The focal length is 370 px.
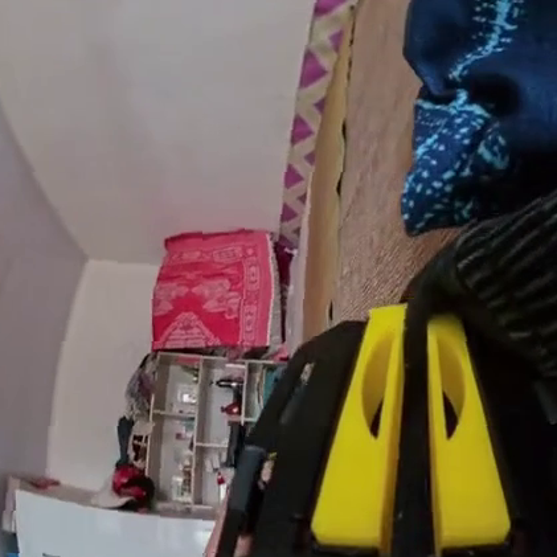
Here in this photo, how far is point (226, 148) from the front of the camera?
10.774 ft

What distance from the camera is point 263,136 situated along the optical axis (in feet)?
10.19

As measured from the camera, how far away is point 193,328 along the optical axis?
13.764 ft

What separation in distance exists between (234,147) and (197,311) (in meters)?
1.84

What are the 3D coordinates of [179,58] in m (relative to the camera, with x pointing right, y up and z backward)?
(-0.822, 1.552, -2.530)

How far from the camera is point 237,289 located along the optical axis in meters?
4.21

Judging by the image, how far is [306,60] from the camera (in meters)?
2.41

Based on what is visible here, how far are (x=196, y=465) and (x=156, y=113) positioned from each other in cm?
362.4

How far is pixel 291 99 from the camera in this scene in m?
2.73

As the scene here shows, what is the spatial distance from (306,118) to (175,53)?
111.6cm

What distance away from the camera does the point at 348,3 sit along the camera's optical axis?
1.97 meters

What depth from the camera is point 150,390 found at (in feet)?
14.38

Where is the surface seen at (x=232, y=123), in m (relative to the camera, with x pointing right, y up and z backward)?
(-0.436, 1.245, -3.019)

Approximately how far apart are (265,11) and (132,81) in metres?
1.18

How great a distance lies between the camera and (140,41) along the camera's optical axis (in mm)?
2411

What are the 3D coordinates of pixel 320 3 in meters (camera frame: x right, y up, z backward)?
(0.119, 1.701, -2.015)
